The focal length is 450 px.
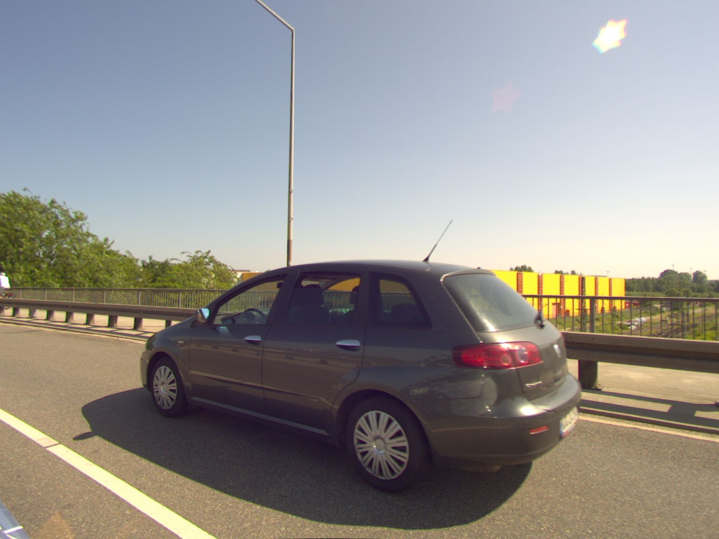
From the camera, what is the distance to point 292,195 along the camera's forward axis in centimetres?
1269

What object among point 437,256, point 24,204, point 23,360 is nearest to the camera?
point 437,256

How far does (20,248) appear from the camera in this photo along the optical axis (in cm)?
3045

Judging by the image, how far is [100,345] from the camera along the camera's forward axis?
990 centimetres

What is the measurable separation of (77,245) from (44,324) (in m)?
23.9

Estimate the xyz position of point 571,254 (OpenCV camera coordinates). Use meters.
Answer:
(1.22, -0.08, 2.68)

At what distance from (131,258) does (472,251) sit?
58436 millimetres

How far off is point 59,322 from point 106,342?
18.2ft

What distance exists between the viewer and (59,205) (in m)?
34.5

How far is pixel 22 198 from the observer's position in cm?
3201

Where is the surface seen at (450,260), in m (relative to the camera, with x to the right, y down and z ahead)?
(0.60, -0.06, 3.04)

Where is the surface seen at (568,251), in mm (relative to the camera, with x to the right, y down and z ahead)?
(1269, -107, 2814)

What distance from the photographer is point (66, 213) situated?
34.2m

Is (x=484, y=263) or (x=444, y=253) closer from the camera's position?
(x=484, y=263)

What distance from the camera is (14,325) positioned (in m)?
13.9

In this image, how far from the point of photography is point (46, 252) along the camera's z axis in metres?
38.7

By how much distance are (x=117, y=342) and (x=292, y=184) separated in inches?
238

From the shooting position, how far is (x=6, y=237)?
32.1 m

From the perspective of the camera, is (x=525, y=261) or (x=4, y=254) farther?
(x=4, y=254)

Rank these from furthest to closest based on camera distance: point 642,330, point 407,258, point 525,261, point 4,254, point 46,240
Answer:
1. point 46,240
2. point 4,254
3. point 407,258
4. point 525,261
5. point 642,330

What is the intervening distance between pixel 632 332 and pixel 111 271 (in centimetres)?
3927

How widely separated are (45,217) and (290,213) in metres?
31.0

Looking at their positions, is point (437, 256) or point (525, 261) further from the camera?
point (437, 256)
